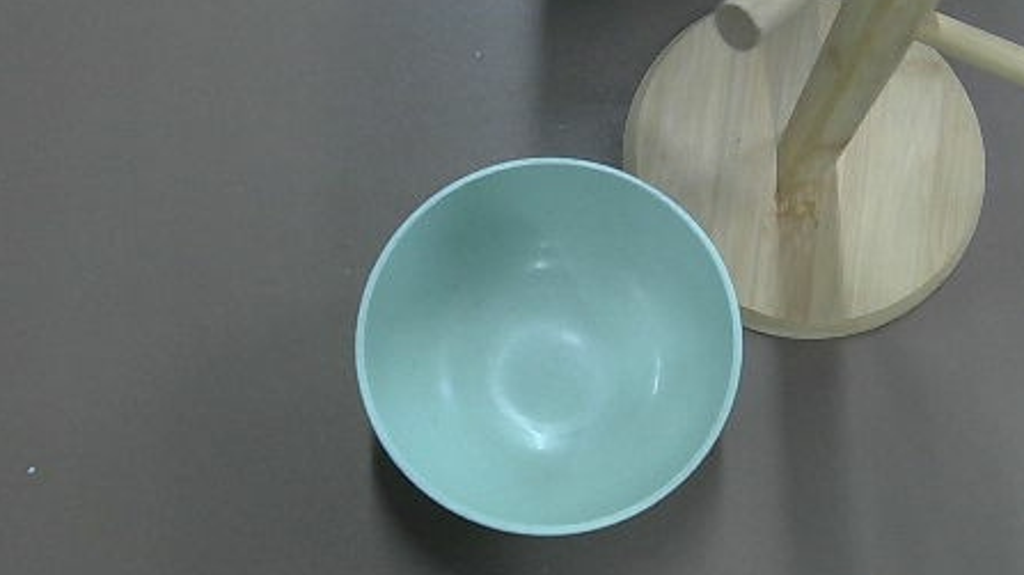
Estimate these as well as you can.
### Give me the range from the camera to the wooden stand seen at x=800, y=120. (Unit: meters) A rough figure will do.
Roughly 0.39 meters from the viewpoint.

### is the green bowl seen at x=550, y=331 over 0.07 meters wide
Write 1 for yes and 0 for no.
1

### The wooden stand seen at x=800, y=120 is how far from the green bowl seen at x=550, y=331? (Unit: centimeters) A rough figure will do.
It comes to 13 centimeters.

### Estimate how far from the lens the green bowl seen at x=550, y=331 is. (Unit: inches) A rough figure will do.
Somewhere near 16 inches.

